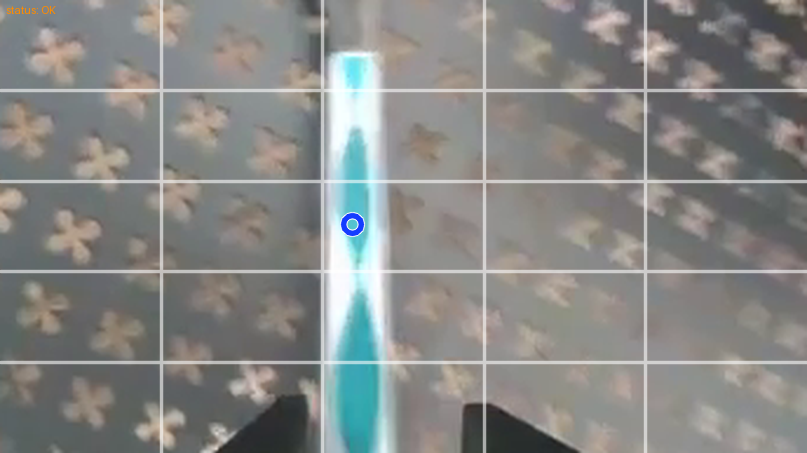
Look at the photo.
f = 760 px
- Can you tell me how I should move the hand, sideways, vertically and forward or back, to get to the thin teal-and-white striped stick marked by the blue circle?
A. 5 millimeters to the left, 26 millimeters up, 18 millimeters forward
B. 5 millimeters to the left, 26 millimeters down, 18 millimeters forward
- A
